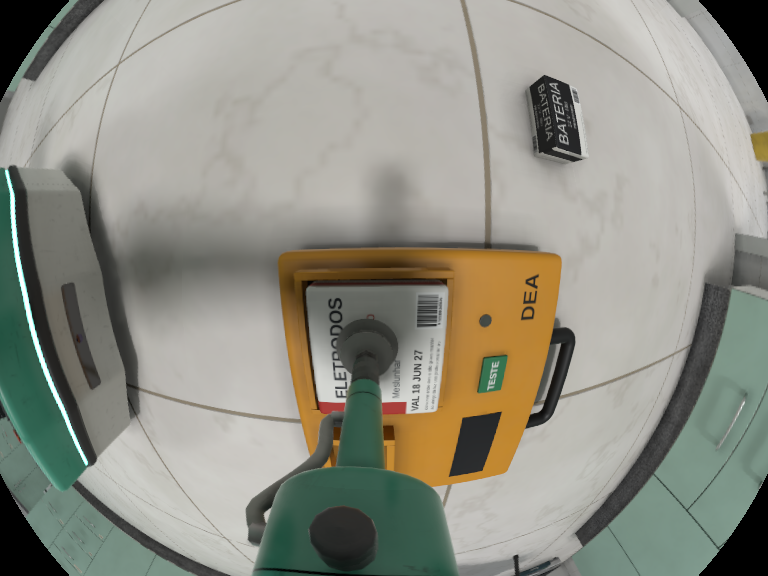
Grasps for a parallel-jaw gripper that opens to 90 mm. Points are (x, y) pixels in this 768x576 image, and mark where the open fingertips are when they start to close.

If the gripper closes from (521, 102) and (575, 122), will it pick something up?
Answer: Yes

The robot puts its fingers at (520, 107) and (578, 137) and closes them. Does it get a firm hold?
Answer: Yes

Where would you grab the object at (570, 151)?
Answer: [[530, 147], [577, 168]]

